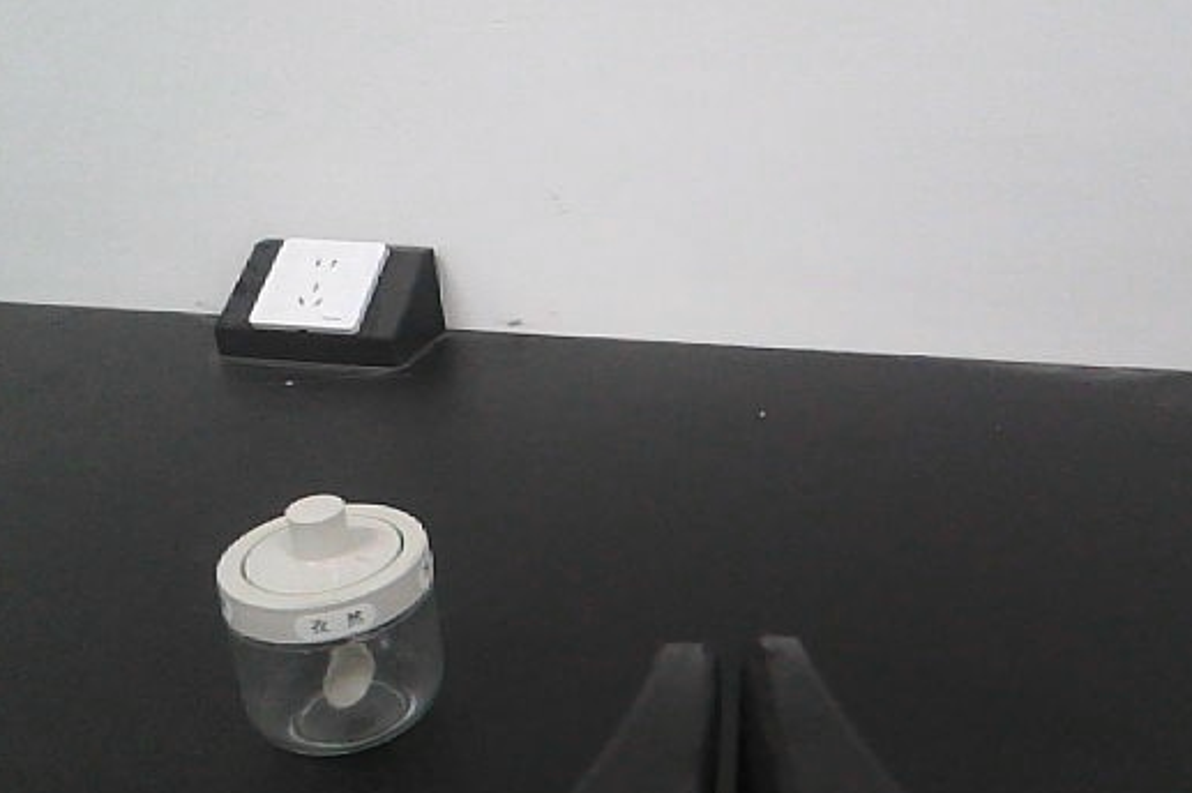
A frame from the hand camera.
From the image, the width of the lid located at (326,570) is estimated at 80 millimeters.
